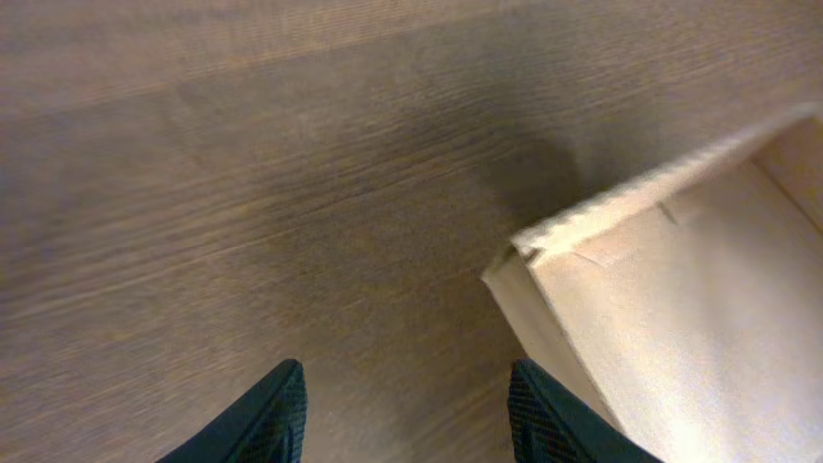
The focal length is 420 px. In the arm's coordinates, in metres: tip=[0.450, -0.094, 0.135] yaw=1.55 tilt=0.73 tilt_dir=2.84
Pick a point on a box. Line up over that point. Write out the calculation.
Box: at (656, 288)
Going straight down, the gripper lands at: (347, 352)
Gap right in the image ≈ 0.138 m
Gap up in the image ≈ 0.032 m
Image right, in the arm's axes = (cos(yaw), sin(yaw)) = (cos(1.55), sin(1.55)) = (0.021, 1.000)
Image up, in the arm's axes = (-sin(yaw), cos(yaw)) = (-1.000, 0.021)
Move = gap right × image right + gap up × image up = 0.138 × (0.021, 1.000) + 0.032 × (-1.000, 0.021) = (-0.029, 0.139) m
Target = tip + move = (0.450, -0.094) + (-0.029, 0.139) = (0.421, 0.045) m
Distance to move = √((-0.029)² + 0.139²) = 0.142 m
Lined up before moving (within 0.02 m)? 0.142 ≥ 0.02, so no
